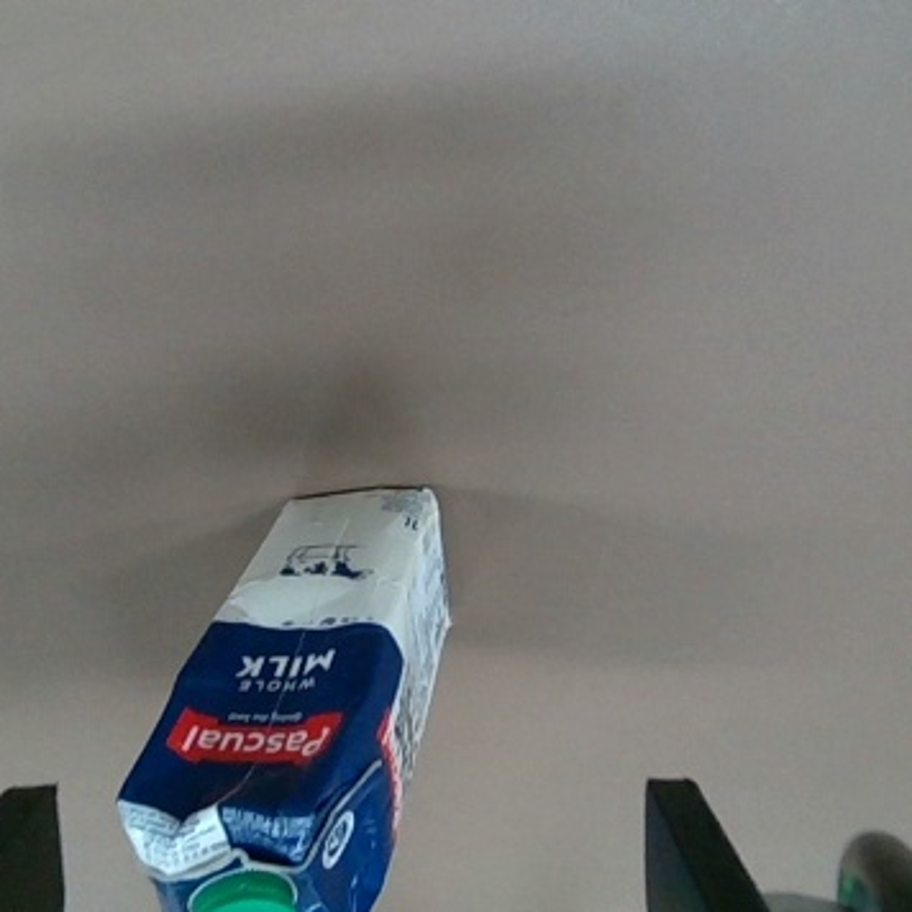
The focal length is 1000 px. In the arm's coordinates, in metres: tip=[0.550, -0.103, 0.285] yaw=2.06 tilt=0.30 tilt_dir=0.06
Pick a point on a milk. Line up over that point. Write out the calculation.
Milk: at (298, 728)
Going straight down, the gripper lands at: (472, 320)
Gap right in the image ≈ -0.044 m
Gap up in the image ≈ -0.092 m
Image right, in the arm's axes = (cos(yaw), sin(yaw)) = (cos(2.06), sin(2.06)) = (-0.470, 0.883)
Image up, in the arm's axes = (-sin(yaw), cos(yaw)) = (-0.883, -0.470)
Move = gap right · image right + gap up · image up = -0.044 · (-0.470, 0.883) + (-0.092) · (-0.883, -0.470) = (0.102, 0.004) m
New position = tip + move = (0.550, -0.103) + (0.102, 0.004) = (0.652, -0.099) m
Length of the move = √(0.102² + 0.004²) = 0.102 m
Lined up before the move (within 0.02 m)? 0.102 ≥ 0.02, so no
